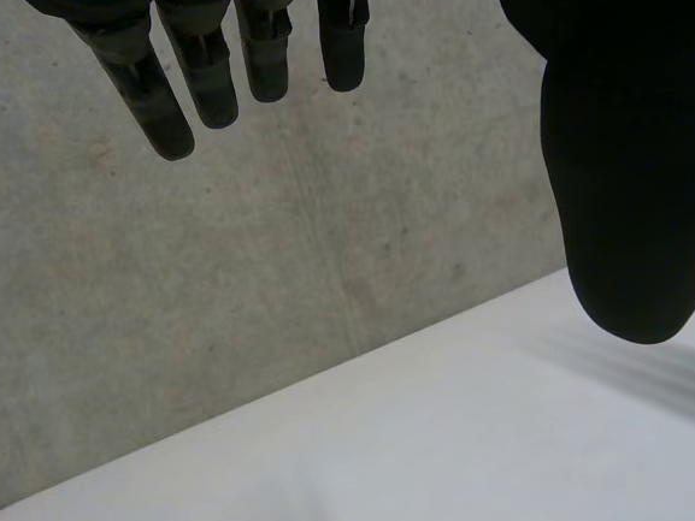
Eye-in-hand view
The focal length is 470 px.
[INFO] the spot at x=221, y=279 depth estimate: 27 in
[INFO] camera range to the spot at x=28, y=82: 23 in
[INFO] depth order the spot at x=645, y=426 vs the spot at x=282, y=179 - farther: The spot at x=282, y=179
